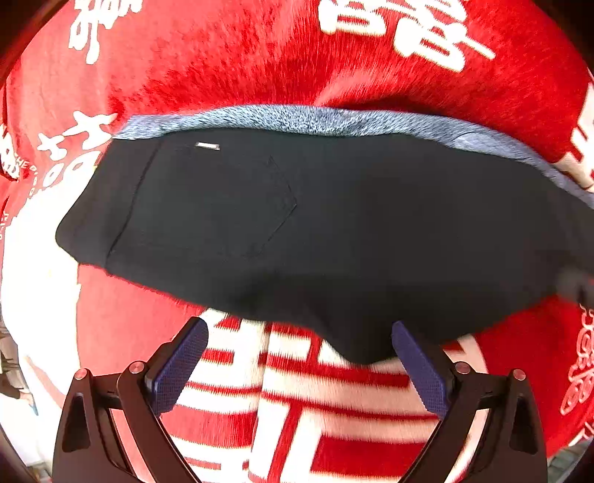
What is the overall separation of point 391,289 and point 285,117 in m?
0.155

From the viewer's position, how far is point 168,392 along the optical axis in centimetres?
6.3

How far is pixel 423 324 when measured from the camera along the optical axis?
11.5 cm

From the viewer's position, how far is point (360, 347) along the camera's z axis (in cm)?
11.2

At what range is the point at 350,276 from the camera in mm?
127

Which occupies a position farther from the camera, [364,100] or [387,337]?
[364,100]

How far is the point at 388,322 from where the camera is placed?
117 millimetres

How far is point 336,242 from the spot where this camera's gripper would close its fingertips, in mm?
47

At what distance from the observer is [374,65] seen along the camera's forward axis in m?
0.137

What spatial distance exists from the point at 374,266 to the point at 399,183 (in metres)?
0.063

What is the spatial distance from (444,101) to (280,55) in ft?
0.509

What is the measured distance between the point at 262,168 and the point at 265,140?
0.030 m

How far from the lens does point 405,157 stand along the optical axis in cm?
14.8

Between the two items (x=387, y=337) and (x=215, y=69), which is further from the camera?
(x=215, y=69)

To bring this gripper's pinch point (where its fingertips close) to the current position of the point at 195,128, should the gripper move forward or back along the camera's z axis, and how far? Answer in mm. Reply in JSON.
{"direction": "forward", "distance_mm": 42}

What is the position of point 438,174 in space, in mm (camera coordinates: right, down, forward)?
(106, -58, 142)

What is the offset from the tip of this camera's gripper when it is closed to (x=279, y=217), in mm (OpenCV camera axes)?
(-11, -56, 10)

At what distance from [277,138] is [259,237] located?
3.33 inches

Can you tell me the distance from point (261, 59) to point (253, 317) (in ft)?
0.696

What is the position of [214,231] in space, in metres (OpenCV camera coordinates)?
(-0.053, -0.013, 0.140)

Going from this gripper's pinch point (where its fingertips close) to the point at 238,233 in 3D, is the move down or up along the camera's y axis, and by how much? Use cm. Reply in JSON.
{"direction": "up", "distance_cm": 4.6}

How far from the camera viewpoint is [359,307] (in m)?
0.120

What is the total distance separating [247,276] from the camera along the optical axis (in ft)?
0.426

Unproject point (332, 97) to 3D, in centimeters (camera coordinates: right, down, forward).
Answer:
(3.2, -14.1, 17.3)
